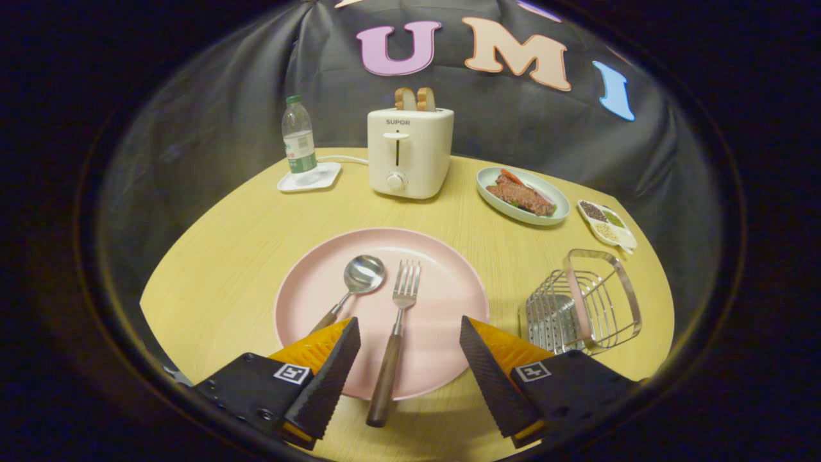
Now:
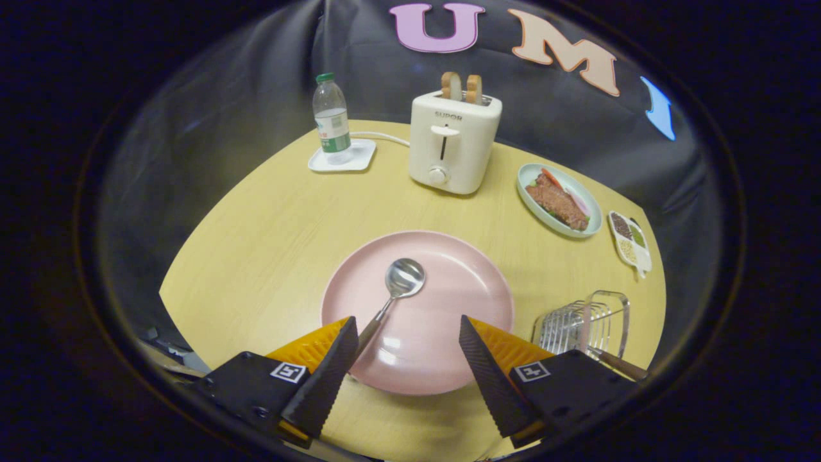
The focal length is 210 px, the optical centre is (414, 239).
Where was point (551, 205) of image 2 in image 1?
[512, 197]
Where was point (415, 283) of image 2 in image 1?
[375, 278]
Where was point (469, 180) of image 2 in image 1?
[426, 182]
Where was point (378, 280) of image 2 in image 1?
[337, 278]
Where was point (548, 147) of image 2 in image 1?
[508, 155]
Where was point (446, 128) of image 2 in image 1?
[397, 133]
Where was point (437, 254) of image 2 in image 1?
[397, 249]
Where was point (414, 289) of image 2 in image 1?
[374, 283]
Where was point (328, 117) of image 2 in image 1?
[295, 137]
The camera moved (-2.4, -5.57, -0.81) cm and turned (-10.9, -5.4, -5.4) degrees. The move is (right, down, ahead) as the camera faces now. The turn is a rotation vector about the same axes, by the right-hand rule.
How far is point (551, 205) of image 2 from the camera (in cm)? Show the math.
Match in image 1: (512, 197)
Lens distortion: too large to triangulate
Estimated depth: about 29.7 cm
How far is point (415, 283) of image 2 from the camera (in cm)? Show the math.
Match in image 1: (375, 278)
Lens distortion: too large to triangulate
Estimated depth: about 23.7 cm
